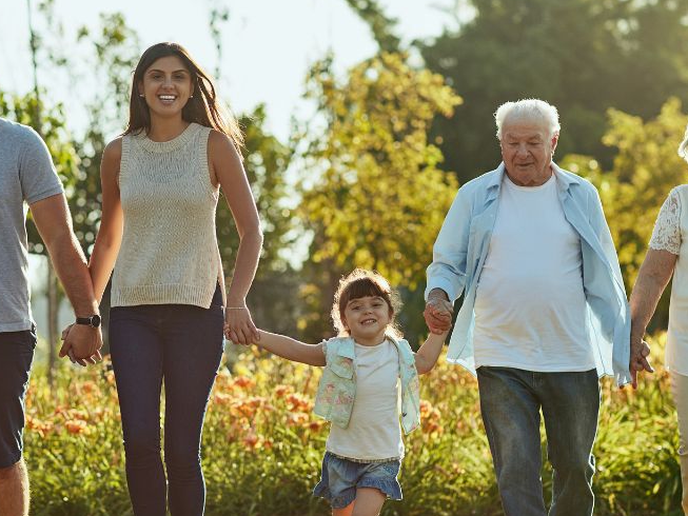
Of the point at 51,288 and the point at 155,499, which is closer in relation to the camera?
the point at 155,499

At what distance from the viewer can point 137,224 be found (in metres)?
9.43

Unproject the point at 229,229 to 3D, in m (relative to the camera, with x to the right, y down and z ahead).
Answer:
(-1.24, -0.31, 29.69)

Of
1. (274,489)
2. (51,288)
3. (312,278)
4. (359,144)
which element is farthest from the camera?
(312,278)

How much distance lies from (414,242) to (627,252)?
38.8 ft

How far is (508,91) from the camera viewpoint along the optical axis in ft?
253

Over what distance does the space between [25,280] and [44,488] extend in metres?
5.81

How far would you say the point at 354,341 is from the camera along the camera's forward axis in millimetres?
9657

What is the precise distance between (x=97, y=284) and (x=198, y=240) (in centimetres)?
70

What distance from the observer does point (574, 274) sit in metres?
9.79

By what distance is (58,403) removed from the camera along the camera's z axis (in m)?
17.5

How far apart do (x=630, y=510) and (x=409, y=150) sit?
78.4 ft

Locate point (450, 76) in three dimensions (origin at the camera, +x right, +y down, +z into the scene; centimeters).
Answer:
(298, -510, 7741)

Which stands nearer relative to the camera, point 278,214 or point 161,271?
point 161,271

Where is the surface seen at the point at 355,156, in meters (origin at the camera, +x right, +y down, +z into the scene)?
(0.16, -1.43, 38.69)

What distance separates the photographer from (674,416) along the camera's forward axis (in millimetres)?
16617

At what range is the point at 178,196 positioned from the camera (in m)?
9.38

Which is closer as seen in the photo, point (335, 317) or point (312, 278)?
point (335, 317)

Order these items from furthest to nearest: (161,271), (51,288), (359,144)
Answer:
(359,144)
(51,288)
(161,271)

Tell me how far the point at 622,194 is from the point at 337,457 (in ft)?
152

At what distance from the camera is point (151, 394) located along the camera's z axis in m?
9.30

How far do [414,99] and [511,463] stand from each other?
3063 centimetres

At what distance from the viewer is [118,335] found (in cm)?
934
